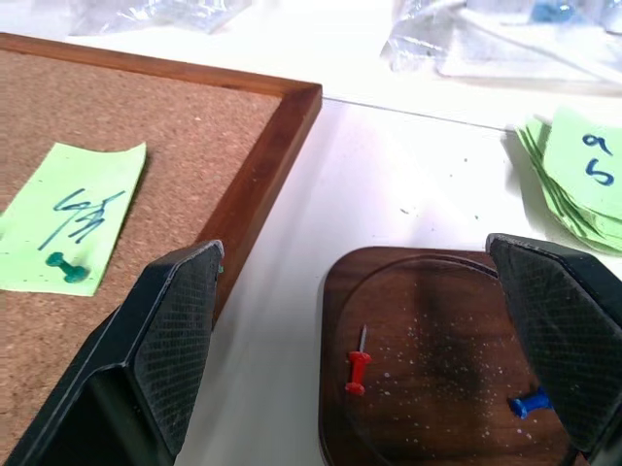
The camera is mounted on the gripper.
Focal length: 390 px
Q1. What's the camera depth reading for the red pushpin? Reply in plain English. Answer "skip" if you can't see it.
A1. About 12.5 cm.

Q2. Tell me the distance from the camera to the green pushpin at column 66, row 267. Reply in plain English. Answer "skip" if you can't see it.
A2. That's 14.7 cm.

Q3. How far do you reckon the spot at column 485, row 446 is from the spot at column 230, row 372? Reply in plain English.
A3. 8.2 cm or so.

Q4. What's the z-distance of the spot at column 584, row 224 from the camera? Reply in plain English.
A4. It's roughly 17.1 cm from the lens.

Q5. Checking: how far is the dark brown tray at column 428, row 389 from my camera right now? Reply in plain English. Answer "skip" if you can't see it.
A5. Somewhere near 12.1 cm.

